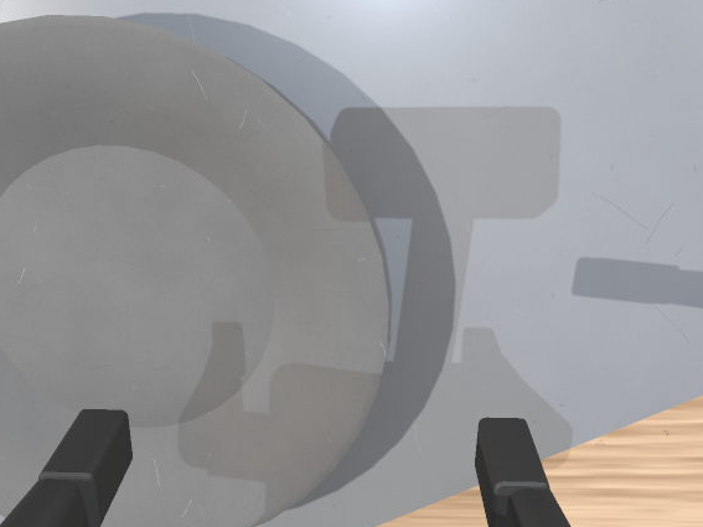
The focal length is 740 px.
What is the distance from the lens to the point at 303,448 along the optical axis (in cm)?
24.7

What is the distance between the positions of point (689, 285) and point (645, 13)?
0.286 feet

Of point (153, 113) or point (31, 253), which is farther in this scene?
point (31, 253)

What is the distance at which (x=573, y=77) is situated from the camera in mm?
221

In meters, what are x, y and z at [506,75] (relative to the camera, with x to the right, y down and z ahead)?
(0.047, -0.057, 0.223)

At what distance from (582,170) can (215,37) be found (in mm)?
120

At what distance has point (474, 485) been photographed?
0.877ft

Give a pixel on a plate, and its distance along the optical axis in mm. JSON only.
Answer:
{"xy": [159, 278], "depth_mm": 247}

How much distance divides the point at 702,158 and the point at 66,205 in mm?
201

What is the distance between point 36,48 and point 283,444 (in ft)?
0.474

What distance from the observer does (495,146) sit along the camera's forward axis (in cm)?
22.9

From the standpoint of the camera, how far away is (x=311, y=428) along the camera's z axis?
0.246 m

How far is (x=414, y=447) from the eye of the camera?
26.4 cm

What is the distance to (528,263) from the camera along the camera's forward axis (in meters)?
0.240

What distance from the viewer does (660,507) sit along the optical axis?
267 millimetres

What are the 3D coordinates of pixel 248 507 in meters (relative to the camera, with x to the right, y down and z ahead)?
(-0.035, 0.084, 0.253)
